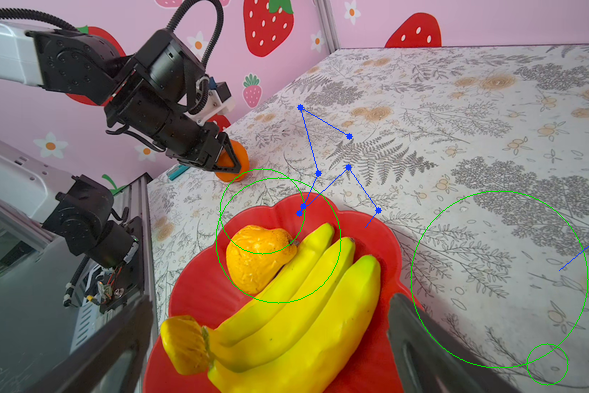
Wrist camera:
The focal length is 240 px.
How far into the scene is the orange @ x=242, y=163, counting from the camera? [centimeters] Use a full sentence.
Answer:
The z-distance from the camera to the orange @ x=242, y=163 is 45.1 centimetres.
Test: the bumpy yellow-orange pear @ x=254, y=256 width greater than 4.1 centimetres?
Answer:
Yes.
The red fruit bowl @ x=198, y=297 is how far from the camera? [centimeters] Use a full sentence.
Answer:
The camera sees the red fruit bowl @ x=198, y=297 at a depth of 28.1 centimetres.
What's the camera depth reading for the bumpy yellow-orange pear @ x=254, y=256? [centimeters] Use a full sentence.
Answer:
The camera is separated from the bumpy yellow-orange pear @ x=254, y=256 by 25.0 centimetres.
